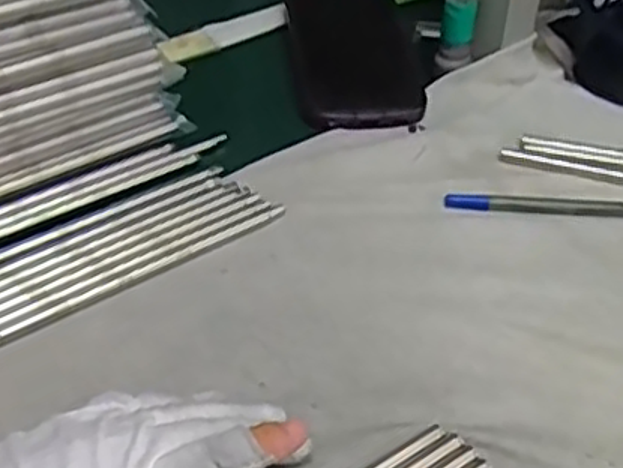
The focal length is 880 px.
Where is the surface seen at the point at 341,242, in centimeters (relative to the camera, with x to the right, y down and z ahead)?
(1.6, 0.5, 48.1)

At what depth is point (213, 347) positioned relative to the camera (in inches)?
16.23

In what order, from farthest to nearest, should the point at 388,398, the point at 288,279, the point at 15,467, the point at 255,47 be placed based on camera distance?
the point at 255,47 → the point at 288,279 → the point at 388,398 → the point at 15,467

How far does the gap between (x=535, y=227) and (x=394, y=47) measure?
0.655ft

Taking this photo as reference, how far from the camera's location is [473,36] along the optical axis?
59.9 centimetres

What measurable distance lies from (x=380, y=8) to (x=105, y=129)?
0.861ft

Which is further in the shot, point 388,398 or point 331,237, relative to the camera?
point 331,237

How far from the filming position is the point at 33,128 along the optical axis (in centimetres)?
48.1

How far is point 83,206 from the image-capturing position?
0.482m

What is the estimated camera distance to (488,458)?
36.9 centimetres

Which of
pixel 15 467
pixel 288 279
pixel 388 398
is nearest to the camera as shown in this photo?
pixel 15 467

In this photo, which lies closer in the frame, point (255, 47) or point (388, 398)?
point (388, 398)

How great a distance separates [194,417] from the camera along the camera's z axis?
1.130 ft

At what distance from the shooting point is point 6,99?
1.499 ft

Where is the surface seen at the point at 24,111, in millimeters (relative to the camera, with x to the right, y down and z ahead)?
(-156, -66, 469)

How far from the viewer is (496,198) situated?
0.507m

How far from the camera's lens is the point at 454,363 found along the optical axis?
412mm

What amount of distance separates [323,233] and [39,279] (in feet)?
0.505

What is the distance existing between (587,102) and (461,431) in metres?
0.307

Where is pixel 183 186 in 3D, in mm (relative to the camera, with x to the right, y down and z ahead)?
(-75, -27, 506)

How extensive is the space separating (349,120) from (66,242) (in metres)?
0.197

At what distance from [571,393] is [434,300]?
8.2 cm
